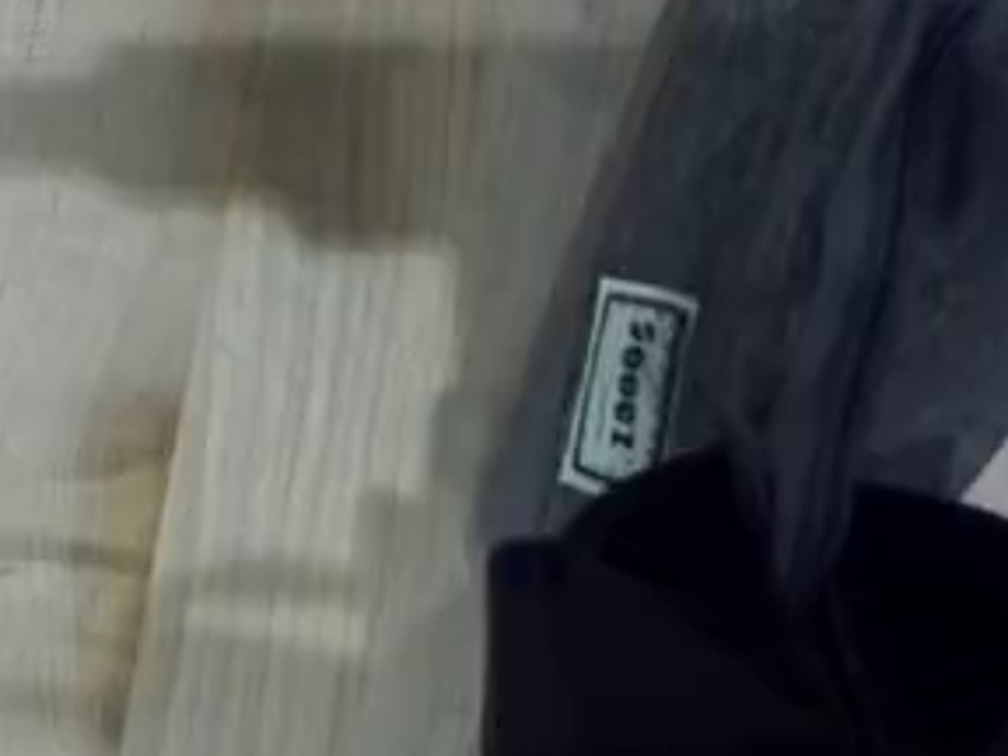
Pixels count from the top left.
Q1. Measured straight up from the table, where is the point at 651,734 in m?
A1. 0.162 m

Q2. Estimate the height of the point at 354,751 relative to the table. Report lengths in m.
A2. 0.000 m

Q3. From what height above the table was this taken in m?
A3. 0.255 m

